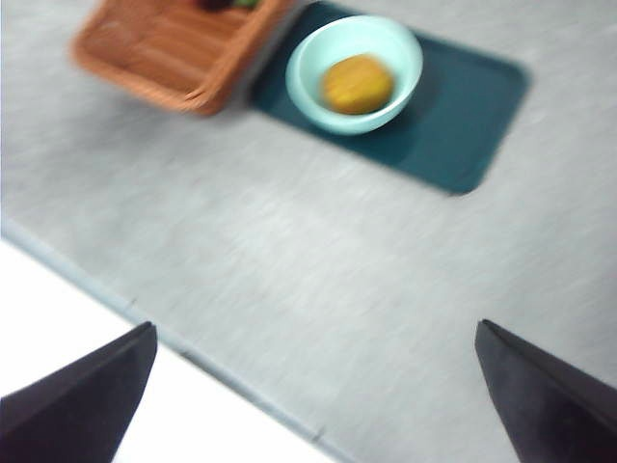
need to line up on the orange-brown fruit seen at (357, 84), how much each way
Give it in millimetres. 39 mm right, 52 mm up
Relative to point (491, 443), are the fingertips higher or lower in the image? higher
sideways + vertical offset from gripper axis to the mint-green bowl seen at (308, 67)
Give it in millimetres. 7 mm left, 67 mm up
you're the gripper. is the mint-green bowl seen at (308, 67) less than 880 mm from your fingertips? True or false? true
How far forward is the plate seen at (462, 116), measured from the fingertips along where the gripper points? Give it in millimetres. around 344 mm
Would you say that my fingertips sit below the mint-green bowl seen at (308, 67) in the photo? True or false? true
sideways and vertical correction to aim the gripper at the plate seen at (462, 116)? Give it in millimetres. 146 mm right, 21 mm up
